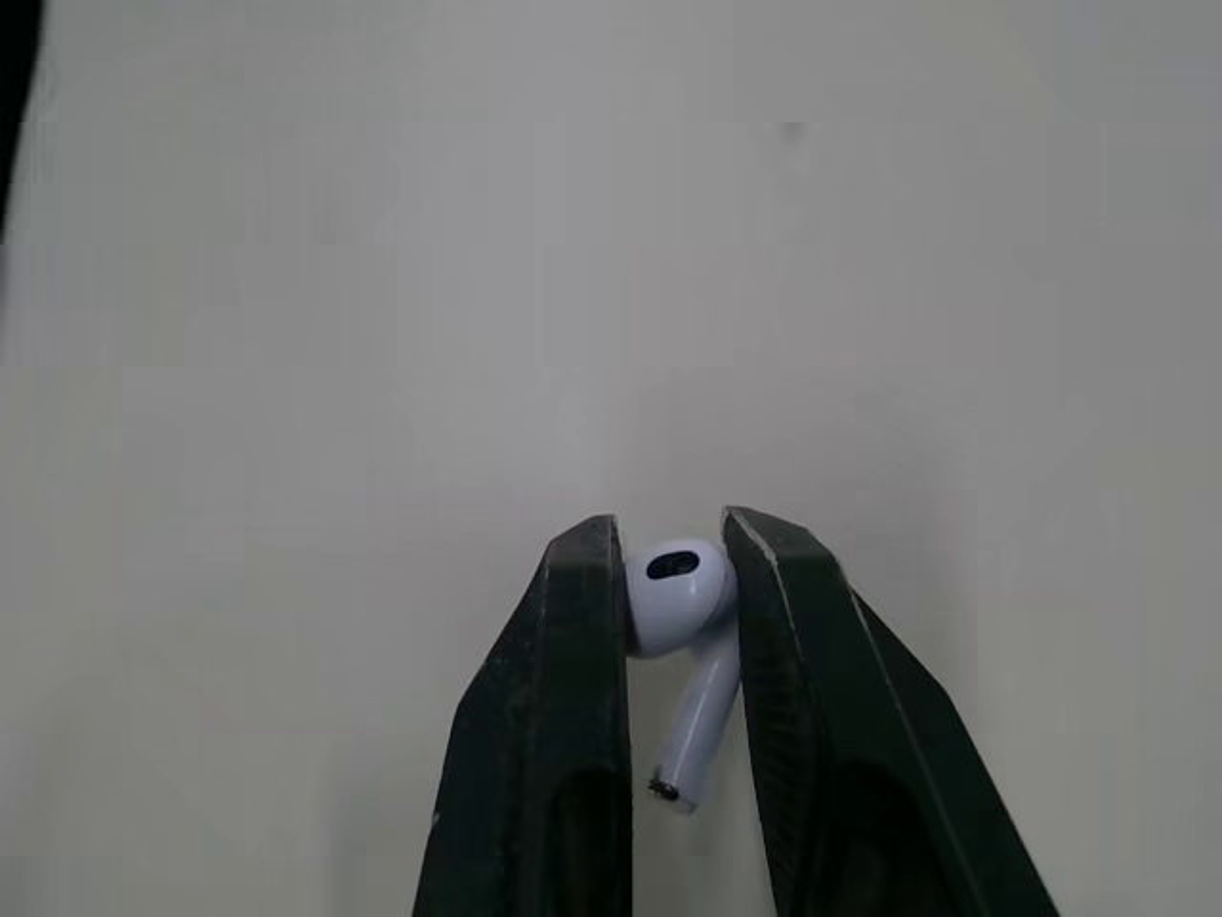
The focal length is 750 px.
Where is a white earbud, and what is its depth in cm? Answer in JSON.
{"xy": [680, 583], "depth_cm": 8.7}
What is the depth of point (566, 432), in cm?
12.0
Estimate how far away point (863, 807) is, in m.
0.060
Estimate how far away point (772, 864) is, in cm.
7.3
